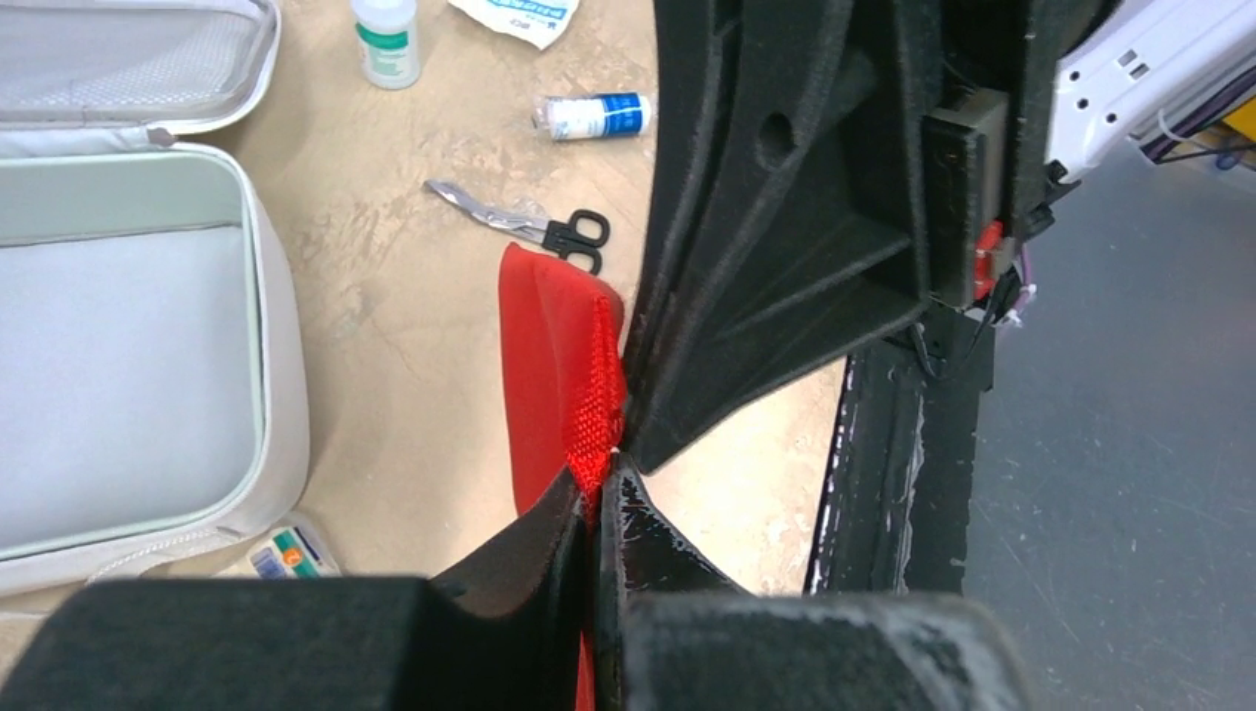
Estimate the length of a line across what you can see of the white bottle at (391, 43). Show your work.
True size ~ 4.1 cm
Endpoints: (361, 45), (417, 42)
Apparent size = sqrt((417 - 361)**2 + (45 - 42)**2) = 56 px
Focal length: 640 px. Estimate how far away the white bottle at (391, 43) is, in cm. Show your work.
Depth = focal length * true size / apparent size = 640 * 4.1 / 56 = 46.9 cm
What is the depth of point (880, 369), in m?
0.510
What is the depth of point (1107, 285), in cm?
59.8
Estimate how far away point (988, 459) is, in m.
0.499
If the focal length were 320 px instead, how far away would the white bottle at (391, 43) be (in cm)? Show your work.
Depth = focal length * true size / apparent size = 320 * 4.1 / 56 = 23.4 cm
